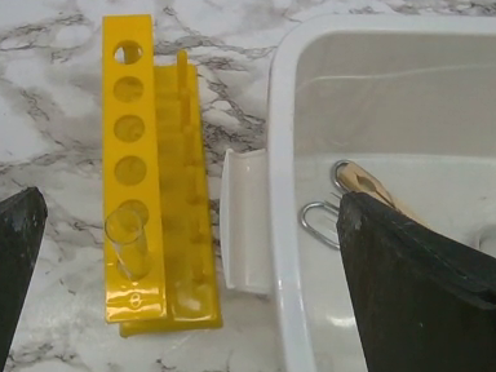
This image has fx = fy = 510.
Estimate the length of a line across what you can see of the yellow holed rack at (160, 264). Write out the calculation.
True size ≈ 24.5 cm
Edge pixels: (136, 16), (165, 331)
Apparent size = √((165 − 136)² + (331 − 16)²) = 316 px
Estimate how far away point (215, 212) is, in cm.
43.3
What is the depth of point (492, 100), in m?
0.371
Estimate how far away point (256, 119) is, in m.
0.468
